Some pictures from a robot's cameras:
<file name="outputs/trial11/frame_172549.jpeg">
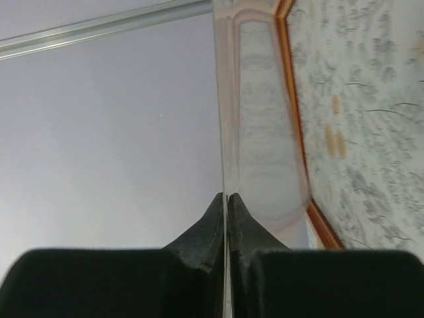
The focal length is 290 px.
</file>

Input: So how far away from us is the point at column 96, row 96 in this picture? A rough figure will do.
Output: It's about 63 cm away.
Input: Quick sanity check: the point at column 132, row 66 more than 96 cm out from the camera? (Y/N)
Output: N.
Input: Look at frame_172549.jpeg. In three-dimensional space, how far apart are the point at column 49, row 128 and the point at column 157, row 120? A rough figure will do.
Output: Roughly 25 cm in a straight line.
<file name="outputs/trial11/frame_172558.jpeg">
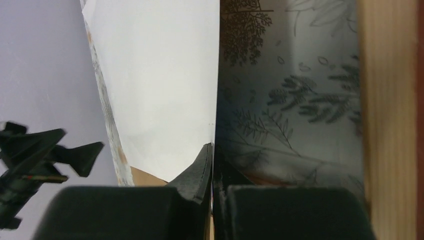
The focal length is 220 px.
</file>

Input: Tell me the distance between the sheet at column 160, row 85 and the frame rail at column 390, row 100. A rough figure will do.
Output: Just about 22 cm.
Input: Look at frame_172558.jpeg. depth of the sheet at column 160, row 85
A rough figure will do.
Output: The camera is 26 cm from the sheet at column 160, row 85.
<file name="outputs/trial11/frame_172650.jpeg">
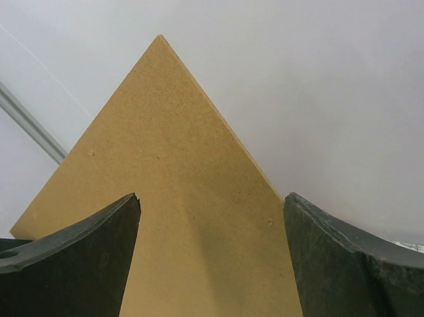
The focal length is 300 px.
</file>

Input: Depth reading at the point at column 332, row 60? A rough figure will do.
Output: I'd say 30 cm.
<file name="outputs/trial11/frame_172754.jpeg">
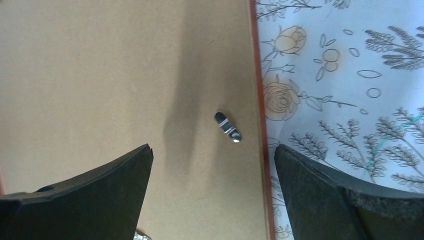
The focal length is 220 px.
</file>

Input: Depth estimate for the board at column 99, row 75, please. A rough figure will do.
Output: About 20 cm.
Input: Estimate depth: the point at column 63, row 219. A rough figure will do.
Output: Estimated at 6 cm.
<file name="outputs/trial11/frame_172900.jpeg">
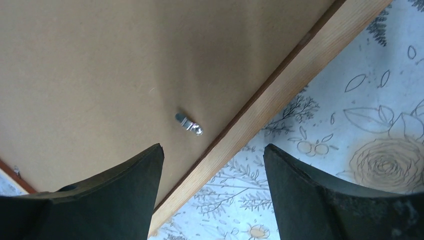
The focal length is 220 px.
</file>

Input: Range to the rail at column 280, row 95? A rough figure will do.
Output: Estimated at 13 cm.
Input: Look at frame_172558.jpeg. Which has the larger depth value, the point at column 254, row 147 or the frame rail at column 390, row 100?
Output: The farther one is the point at column 254, row 147.
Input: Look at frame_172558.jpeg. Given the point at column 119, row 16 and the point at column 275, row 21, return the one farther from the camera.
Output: The point at column 119, row 16 is further.
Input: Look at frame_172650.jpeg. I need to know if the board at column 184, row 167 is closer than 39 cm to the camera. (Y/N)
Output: Y.
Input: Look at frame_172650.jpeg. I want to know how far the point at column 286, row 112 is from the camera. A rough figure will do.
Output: It's 37 cm away.
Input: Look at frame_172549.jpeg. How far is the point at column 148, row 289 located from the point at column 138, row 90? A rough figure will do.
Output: Roughly 62 cm in a straight line.
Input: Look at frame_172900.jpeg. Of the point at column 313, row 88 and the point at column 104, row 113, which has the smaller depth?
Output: Going with the point at column 313, row 88.
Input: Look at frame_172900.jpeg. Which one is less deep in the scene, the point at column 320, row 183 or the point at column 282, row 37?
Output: It looks like the point at column 320, row 183 is nearer.
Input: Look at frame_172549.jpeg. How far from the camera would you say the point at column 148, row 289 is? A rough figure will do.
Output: The camera is 3 cm from the point at column 148, row 289.
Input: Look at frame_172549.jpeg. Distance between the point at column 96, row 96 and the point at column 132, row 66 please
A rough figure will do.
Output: About 10 cm apart.
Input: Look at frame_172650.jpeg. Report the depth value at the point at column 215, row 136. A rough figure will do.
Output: I'd estimate 16 cm.
